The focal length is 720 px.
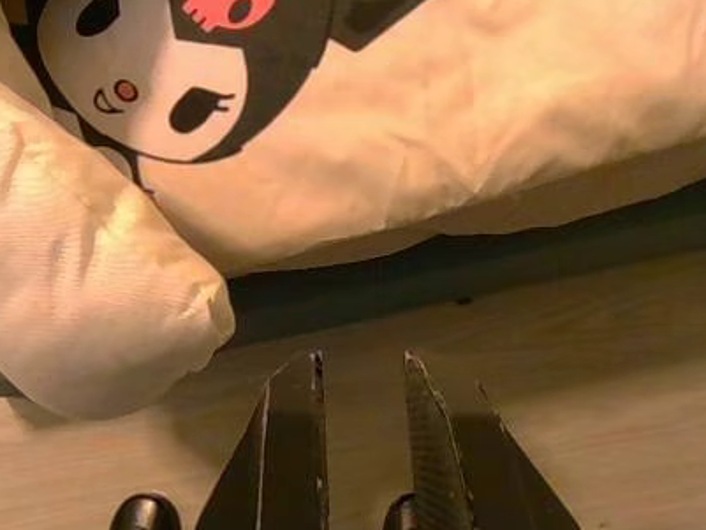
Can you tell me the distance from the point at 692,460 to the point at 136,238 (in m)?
0.661

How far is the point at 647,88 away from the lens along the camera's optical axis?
28.9 centimetres

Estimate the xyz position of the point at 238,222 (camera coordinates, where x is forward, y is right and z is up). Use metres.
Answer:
(0.308, -0.048, 0.017)

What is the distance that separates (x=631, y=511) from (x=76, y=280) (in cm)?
64.5

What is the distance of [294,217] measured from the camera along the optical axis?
30.7 cm

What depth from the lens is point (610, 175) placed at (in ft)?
1.152

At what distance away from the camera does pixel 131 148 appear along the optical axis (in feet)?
1.001

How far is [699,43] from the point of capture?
0.938 feet

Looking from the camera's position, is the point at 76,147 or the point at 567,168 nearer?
the point at 76,147

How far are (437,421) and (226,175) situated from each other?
0.230m

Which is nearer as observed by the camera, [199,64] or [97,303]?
[97,303]

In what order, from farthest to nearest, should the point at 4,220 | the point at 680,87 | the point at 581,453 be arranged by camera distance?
the point at 581,453, the point at 680,87, the point at 4,220

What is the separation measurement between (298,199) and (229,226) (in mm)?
33

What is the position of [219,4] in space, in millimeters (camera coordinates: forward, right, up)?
(312, -57, 113)

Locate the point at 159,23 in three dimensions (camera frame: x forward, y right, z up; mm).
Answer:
(312, -84, 105)

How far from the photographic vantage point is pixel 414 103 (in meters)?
0.301

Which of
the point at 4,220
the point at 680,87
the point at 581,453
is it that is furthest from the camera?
the point at 581,453

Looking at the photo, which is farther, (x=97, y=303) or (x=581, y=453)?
(x=581, y=453)

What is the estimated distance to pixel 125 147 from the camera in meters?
0.305

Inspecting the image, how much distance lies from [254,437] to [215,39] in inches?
10.12

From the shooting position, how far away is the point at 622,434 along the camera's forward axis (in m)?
0.702

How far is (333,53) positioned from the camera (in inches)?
11.96

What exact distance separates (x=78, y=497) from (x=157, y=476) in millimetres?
87
